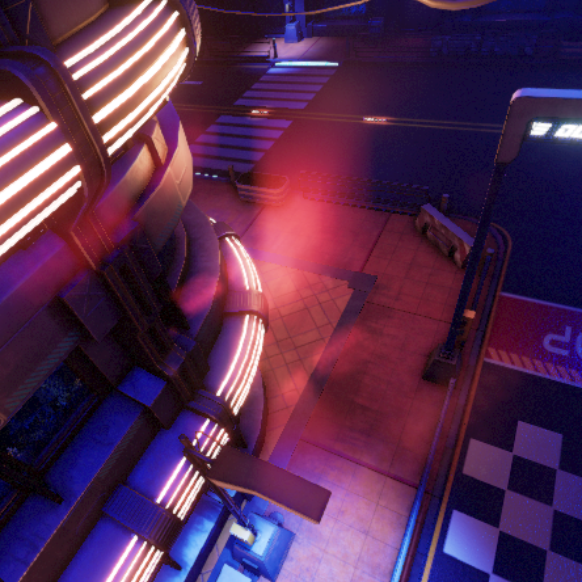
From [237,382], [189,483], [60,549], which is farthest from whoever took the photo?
[237,382]

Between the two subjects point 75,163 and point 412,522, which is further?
point 412,522

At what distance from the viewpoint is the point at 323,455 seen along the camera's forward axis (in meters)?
10.3

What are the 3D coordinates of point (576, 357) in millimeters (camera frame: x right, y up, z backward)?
(7517, -1813, -11640)

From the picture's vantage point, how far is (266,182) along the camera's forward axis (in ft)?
56.8

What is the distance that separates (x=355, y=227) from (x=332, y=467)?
907 centimetres

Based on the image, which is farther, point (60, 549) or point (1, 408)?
point (60, 549)

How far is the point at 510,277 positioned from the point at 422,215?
3.46m

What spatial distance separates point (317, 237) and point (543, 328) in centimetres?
772

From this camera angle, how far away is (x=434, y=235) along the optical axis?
48.4ft

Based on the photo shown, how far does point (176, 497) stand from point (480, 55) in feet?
89.5

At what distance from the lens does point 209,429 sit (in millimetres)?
6050

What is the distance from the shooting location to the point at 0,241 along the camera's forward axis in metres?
2.63

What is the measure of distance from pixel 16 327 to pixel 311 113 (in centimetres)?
2213

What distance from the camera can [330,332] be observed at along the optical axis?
12.9 meters

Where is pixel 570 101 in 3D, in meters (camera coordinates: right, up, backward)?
(3.68, 2.48, -6.04)

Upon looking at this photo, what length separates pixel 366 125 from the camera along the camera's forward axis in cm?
2156

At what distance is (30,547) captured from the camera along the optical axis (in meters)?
4.48

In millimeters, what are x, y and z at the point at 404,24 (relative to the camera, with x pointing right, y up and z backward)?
(7012, 16711, -28338)

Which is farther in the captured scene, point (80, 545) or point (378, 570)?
point (378, 570)

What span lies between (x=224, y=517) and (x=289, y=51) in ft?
95.6

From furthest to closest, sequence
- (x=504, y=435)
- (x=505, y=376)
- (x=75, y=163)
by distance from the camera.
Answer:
(x=505, y=376)
(x=504, y=435)
(x=75, y=163)

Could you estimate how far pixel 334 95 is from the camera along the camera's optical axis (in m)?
24.3
